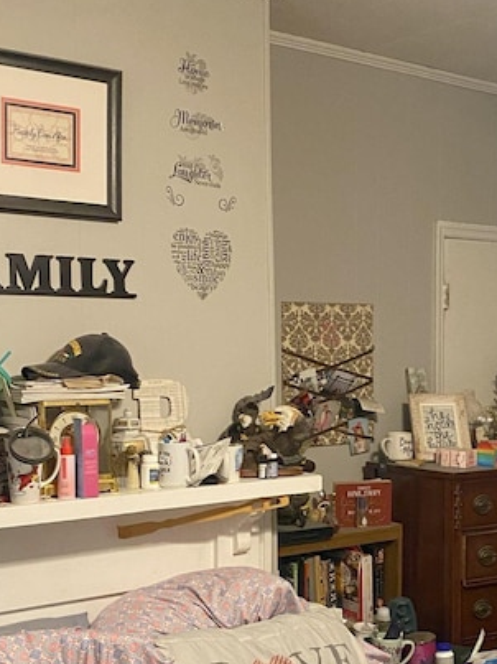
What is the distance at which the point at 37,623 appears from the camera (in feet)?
8.79

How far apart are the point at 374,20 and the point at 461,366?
4.78 ft

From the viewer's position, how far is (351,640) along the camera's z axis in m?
2.75

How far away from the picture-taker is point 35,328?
279cm

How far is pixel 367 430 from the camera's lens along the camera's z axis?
3955 mm

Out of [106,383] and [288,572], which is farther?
[288,572]

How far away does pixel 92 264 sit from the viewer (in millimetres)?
2881

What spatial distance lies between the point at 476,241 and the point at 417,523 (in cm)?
125

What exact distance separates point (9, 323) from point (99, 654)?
0.87 metres

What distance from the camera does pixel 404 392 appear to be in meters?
4.10

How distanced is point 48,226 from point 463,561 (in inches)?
74.2

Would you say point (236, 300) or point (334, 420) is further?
point (334, 420)

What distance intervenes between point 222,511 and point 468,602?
1187 mm

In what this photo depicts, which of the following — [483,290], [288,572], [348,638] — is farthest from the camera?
[483,290]

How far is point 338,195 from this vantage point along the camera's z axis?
3.94 m

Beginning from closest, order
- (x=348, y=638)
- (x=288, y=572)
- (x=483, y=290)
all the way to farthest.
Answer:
(x=348, y=638) → (x=288, y=572) → (x=483, y=290)

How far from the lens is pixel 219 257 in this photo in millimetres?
3109

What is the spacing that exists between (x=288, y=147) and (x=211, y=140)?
75 centimetres

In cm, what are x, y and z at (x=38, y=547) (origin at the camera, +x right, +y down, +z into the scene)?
(-54, 56, 273)

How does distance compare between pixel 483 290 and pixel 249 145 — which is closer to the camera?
pixel 249 145

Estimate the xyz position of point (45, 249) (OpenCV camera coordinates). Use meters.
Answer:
(-0.52, -0.21, 2.81)

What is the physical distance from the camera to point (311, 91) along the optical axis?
12.6 ft

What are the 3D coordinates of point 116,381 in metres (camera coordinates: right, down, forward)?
(-0.34, 0.13, 2.77)
